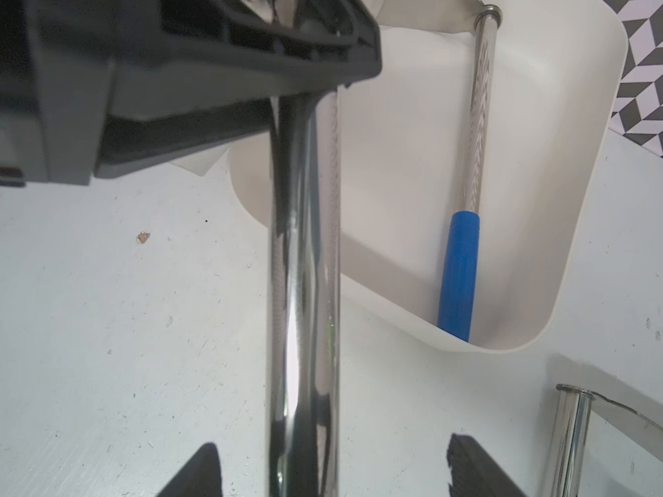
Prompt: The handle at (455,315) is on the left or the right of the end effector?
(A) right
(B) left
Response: A

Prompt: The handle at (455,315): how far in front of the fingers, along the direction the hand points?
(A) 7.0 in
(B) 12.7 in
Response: A

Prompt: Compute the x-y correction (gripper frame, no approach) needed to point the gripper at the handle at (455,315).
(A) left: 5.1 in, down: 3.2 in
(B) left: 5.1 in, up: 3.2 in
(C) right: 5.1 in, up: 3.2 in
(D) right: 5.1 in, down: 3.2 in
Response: D

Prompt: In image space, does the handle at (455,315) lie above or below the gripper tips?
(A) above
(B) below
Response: A

